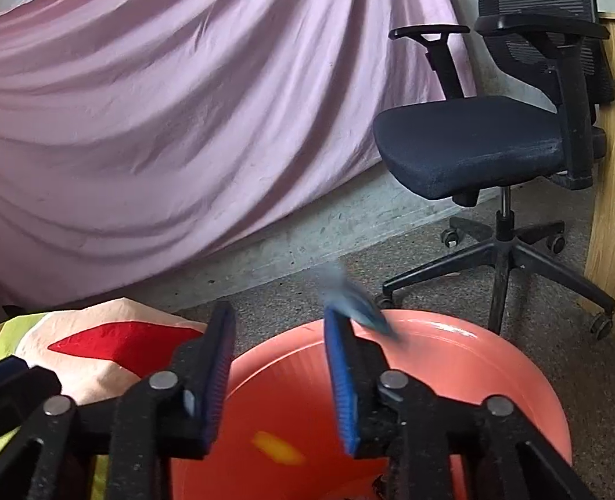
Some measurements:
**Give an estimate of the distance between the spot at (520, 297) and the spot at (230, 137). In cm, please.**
95.3 centimeters

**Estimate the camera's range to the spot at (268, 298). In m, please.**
1.217 meters

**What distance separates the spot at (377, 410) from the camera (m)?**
0.078 meters

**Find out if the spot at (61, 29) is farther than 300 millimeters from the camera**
Yes

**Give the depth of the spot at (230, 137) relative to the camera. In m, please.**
0.975 meters

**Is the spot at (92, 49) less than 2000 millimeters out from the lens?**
Yes

